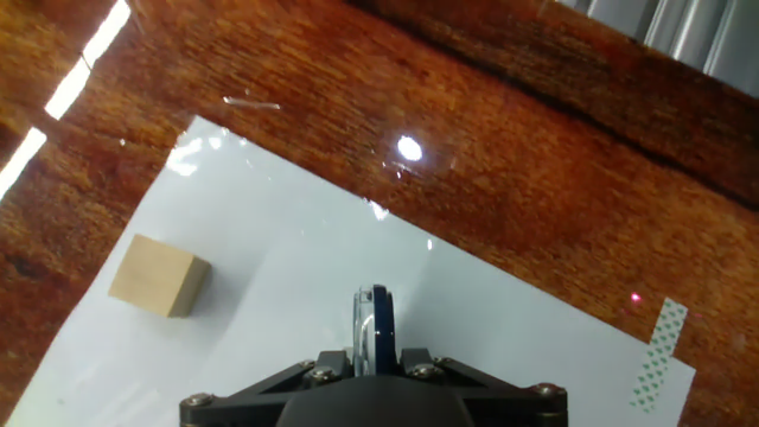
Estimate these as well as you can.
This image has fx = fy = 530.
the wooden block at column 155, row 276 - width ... 3.8 centimetres
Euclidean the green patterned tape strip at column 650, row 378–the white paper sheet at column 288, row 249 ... 20.0 centimetres
